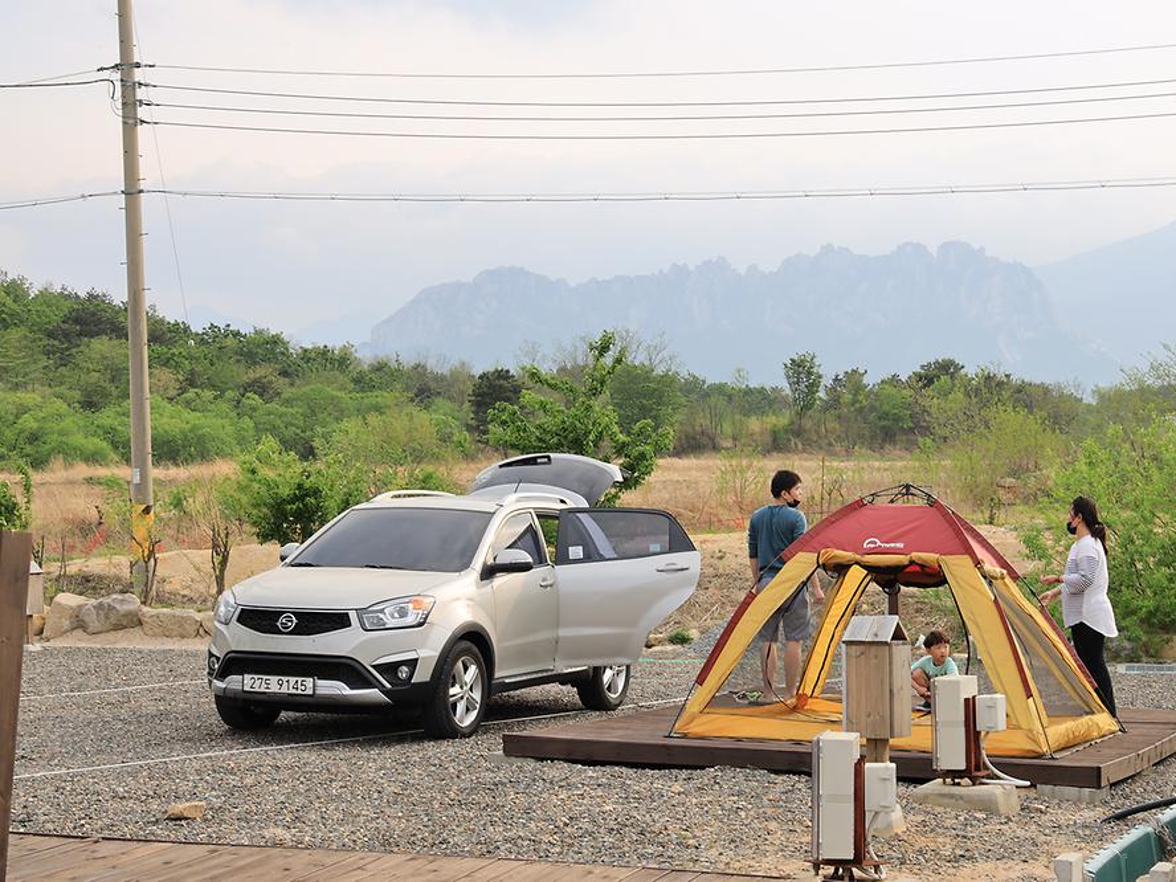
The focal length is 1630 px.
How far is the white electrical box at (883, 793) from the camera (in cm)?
672.7
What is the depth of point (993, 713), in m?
9.03
